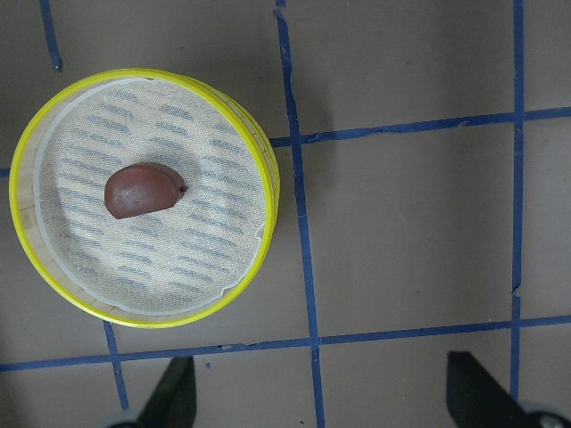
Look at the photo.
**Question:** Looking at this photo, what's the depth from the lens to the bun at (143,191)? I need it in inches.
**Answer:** 13.8

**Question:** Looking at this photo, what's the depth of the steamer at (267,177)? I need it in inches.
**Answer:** 13.2

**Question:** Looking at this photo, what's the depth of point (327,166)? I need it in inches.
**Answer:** 17.8

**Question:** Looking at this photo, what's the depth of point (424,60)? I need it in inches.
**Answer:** 16.8

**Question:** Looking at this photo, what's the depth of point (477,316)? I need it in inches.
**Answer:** 19.1

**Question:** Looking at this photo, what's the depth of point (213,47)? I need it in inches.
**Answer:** 16.9

